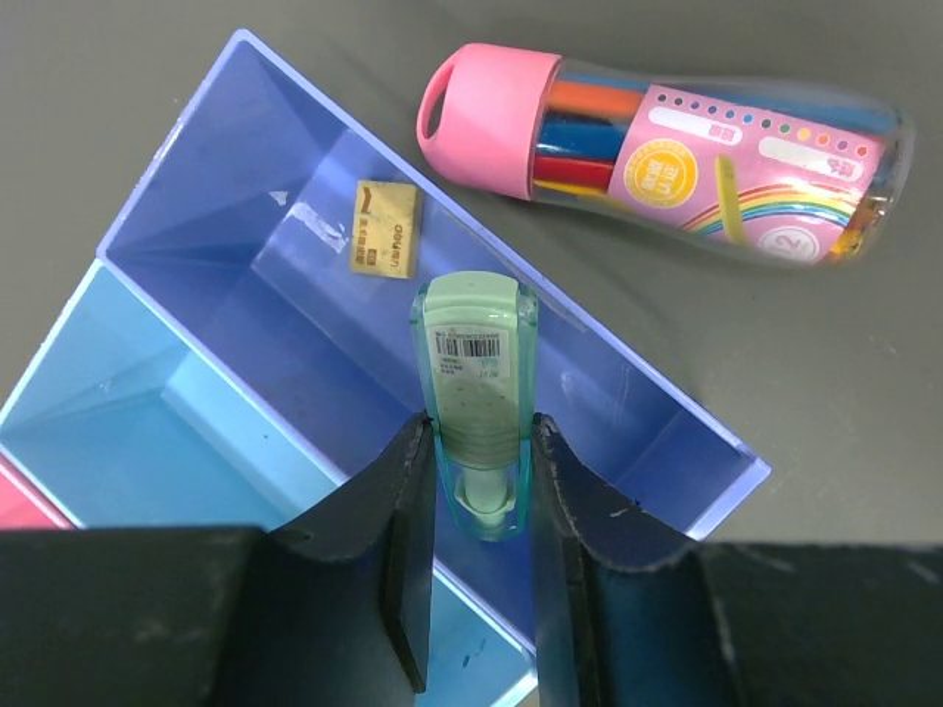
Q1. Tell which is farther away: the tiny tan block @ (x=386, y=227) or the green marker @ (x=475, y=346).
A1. The tiny tan block, by depth.

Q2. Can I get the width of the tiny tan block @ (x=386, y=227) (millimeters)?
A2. Around 24 mm across.

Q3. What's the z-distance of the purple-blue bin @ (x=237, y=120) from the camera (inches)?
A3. Roughly 6.5 in from the viewpoint.

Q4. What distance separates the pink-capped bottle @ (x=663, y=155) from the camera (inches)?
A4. Roughly 6.0 in.

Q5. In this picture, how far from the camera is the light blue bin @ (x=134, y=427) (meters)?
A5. 0.219 m, roughly.

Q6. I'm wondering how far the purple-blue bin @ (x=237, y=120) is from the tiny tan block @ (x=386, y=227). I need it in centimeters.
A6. Somewhere around 5.6 cm.

